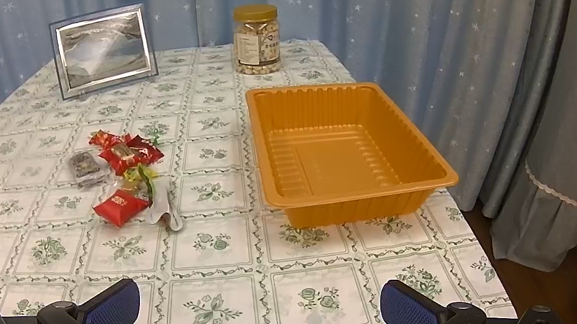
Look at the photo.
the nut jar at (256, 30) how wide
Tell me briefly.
Probably around 9.5 cm.
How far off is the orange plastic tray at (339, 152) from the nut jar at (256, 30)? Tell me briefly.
Looks like 34.9 cm.
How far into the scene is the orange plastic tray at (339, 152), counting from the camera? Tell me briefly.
About 52.5 cm from the camera.
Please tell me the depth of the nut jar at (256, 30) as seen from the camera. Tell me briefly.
Maybe 70.1 cm.
